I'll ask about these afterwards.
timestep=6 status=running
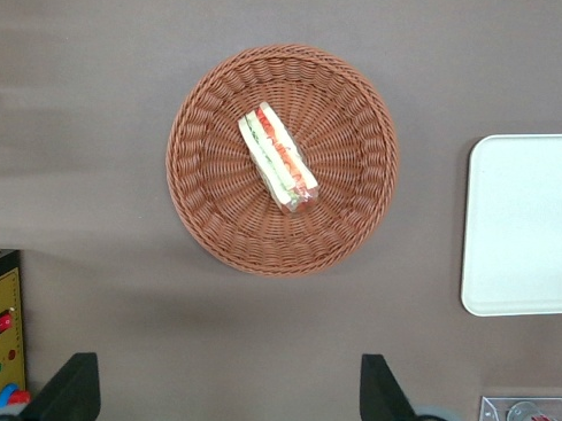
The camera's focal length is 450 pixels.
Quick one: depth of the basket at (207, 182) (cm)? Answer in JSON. {"result_cm": 60.8}
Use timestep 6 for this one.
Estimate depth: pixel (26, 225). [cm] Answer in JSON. {"result_cm": 61.4}
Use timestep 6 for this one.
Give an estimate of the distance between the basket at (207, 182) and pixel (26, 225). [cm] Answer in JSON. {"result_cm": 26.6}
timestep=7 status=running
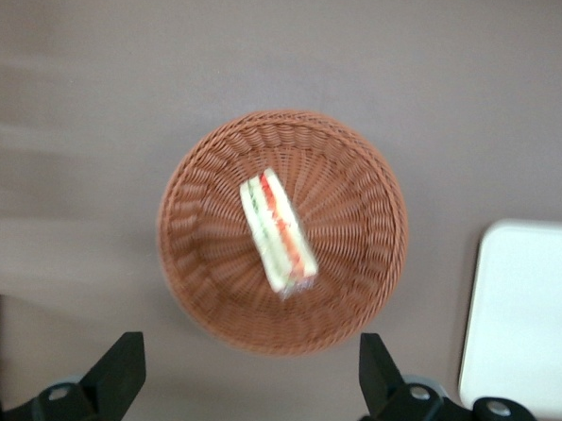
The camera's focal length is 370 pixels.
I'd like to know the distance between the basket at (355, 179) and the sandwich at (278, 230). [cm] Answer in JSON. {"result_cm": 13.3}
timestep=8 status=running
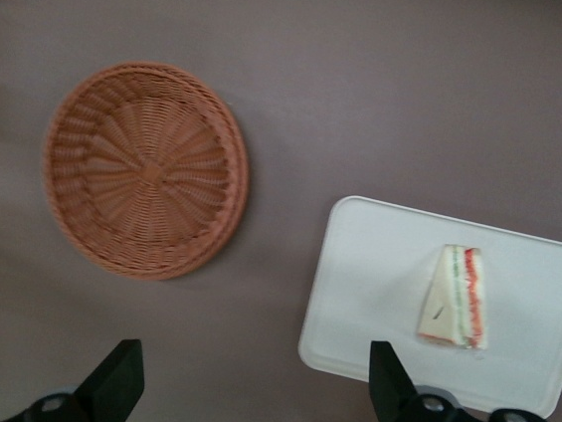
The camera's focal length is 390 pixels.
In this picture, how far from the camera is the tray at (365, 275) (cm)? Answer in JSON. {"result_cm": 55.6}
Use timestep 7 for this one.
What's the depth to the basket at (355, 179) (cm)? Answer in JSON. {"result_cm": 45.9}
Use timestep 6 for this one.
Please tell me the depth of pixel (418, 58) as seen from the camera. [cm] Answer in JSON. {"result_cm": 61.3}
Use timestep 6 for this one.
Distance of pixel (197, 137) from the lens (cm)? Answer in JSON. {"result_cm": 58.7}
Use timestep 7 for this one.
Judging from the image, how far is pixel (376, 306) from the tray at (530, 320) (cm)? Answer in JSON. {"result_cm": 24.0}
